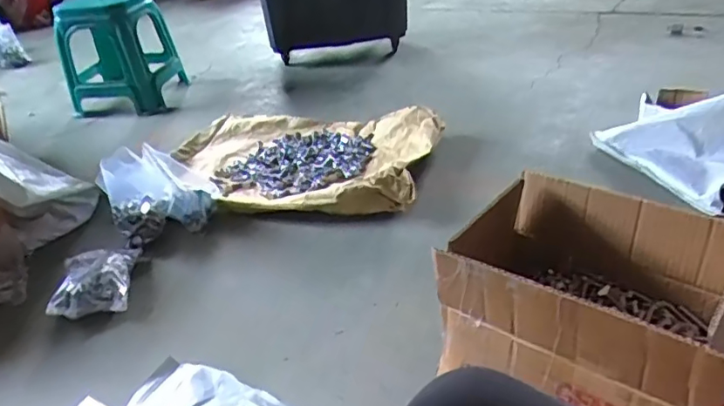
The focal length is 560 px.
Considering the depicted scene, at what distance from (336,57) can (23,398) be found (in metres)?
1.48

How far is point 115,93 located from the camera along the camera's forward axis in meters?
1.94

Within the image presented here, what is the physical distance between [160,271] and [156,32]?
116.7cm

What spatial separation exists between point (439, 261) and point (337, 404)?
355 millimetres

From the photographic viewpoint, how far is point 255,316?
1.00m

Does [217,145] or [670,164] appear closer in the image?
[670,164]

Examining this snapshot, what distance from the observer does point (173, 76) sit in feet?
6.89

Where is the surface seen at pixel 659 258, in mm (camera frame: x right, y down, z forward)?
(406, 76, 763)

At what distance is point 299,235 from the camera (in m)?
1.26

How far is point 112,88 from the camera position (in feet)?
6.37

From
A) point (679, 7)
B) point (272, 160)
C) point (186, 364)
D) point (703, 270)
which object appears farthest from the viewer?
point (679, 7)

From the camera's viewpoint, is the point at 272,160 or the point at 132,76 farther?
the point at 132,76

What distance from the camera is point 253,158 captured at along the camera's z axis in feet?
5.08

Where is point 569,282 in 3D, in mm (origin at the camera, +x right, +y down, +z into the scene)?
(311, 120, 839)

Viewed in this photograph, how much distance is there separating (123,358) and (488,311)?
657 millimetres

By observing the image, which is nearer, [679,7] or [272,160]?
[272,160]

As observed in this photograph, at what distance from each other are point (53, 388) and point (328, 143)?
869mm

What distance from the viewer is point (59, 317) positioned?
1.07 metres

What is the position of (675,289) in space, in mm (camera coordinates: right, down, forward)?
(431, 119, 768)

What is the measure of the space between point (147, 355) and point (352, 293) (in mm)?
379

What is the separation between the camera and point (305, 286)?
104.8cm

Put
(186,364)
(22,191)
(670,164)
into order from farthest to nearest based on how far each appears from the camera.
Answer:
(670,164) > (22,191) > (186,364)

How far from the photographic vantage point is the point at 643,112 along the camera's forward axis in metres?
1.36
